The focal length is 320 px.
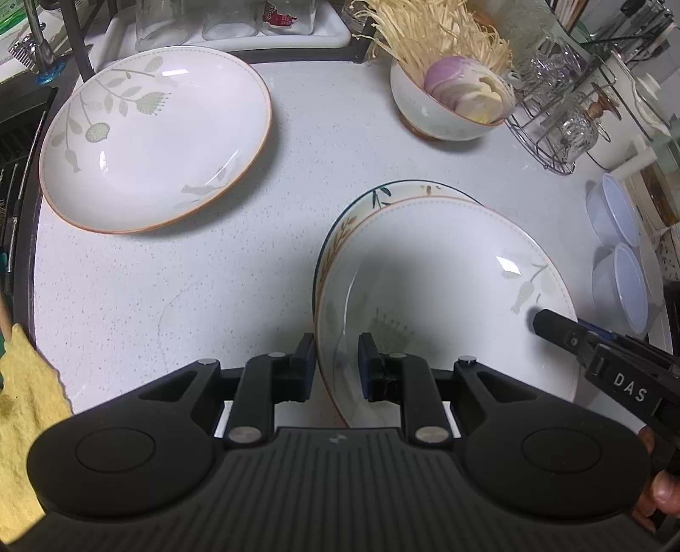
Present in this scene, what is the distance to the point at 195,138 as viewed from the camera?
0.718 feet

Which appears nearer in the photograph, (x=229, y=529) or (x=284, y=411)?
(x=229, y=529)

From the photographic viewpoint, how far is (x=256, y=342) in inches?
7.46

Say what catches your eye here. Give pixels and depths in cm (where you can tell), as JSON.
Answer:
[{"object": "dark-rimmed leaf-patterned plate", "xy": [381, 197], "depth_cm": 19.6}, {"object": "sink", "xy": [17, 140]}, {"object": "white orange-rimmed plate", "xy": [446, 293], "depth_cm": 21.1}, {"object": "yellow cloth", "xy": [26, 408]}]

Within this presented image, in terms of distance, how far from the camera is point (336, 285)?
173 millimetres

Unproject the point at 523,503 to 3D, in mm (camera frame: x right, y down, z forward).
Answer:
(31, 40, 35)

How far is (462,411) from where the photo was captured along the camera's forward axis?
0.082 m

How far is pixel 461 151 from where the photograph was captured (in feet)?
0.982

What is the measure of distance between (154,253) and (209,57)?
17.2cm

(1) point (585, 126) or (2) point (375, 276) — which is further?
(1) point (585, 126)

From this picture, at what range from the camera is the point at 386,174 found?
0.259 metres

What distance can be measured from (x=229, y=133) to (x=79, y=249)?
0.145 metres

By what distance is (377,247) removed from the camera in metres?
0.192

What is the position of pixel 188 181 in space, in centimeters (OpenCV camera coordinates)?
(-11.0, -6.2, 20.7)

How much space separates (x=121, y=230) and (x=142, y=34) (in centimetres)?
25.2

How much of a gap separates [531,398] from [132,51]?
0.412 meters

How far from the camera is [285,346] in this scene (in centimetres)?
19.4

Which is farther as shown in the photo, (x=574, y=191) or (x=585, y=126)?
(x=574, y=191)
